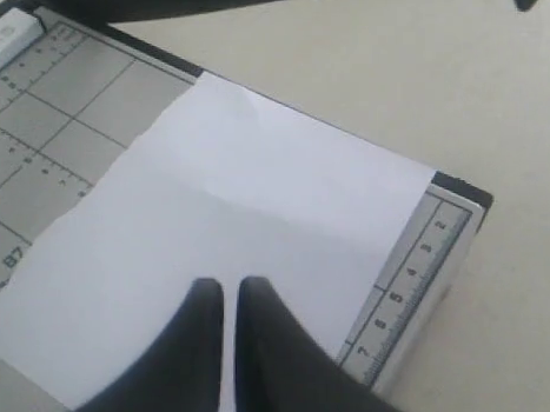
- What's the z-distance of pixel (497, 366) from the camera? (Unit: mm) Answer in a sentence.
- From where the picture was taken, pixel (497, 366) is about 203mm away.
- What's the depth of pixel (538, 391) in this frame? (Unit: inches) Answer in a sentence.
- Looking through the camera, pixel (538, 391) is about 7.8in away.
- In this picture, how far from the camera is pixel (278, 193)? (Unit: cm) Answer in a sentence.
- Pixel (278, 193) lies at roughly 19.9cm from the camera.
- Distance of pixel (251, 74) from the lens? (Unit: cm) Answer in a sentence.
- Pixel (251, 74) sits 28.7cm from the camera.
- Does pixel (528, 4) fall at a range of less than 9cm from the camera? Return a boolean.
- False
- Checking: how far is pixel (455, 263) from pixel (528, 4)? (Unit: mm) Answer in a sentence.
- A string stretched from pixel (455, 263) to pixel (528, 4) would measure 83mm.
